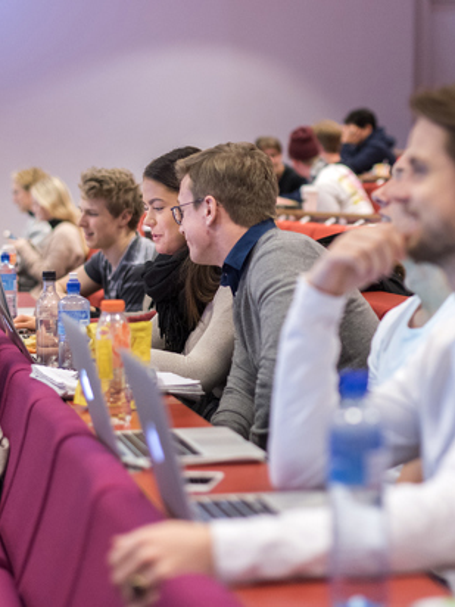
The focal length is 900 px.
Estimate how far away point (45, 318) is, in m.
2.852
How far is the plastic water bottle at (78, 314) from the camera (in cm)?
267.9
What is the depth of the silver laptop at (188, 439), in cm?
162.3
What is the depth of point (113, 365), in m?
2.033
